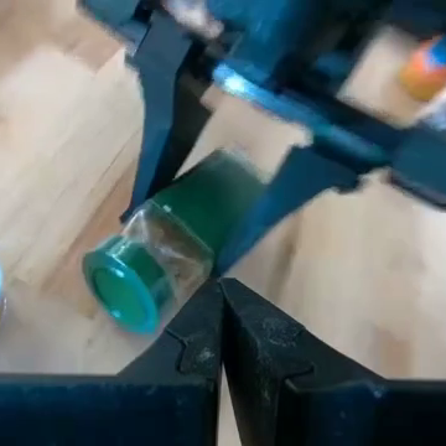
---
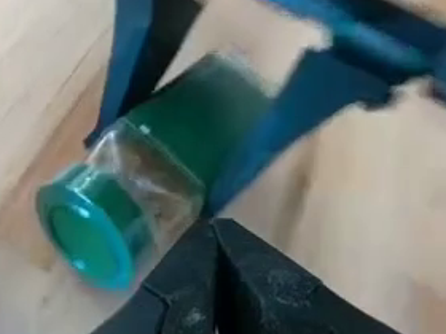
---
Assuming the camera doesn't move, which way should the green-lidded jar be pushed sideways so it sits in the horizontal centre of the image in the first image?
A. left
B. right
B
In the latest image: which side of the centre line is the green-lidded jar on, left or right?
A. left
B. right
A
